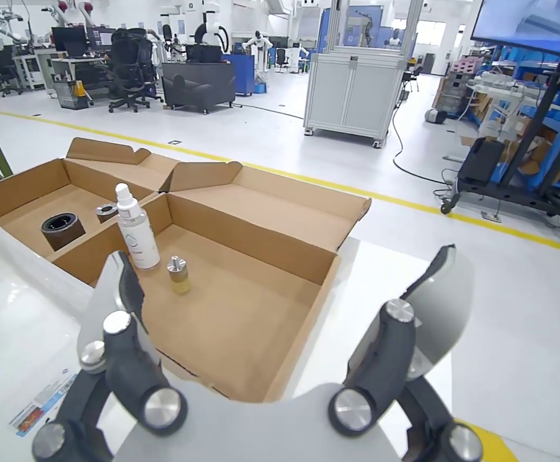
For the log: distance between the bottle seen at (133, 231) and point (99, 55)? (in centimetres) 513.7
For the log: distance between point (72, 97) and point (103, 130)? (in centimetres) 166.8
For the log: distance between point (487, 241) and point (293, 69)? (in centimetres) 644.0
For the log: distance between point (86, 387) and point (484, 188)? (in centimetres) 222.4
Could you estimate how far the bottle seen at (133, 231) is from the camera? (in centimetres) 34.0
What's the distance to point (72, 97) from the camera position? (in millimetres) 3751
